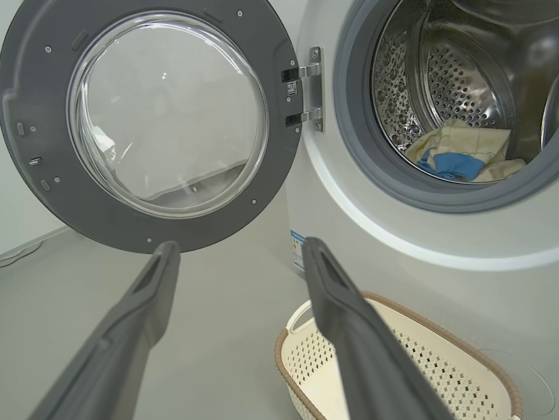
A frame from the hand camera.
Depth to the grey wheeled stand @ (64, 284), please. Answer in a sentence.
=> There isn't a grey wheeled stand in this view.
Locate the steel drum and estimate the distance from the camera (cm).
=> (470, 64), 65 cm
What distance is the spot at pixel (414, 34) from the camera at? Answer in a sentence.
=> From where the picture was taken, the spot at pixel (414, 34) is about 63 cm away.
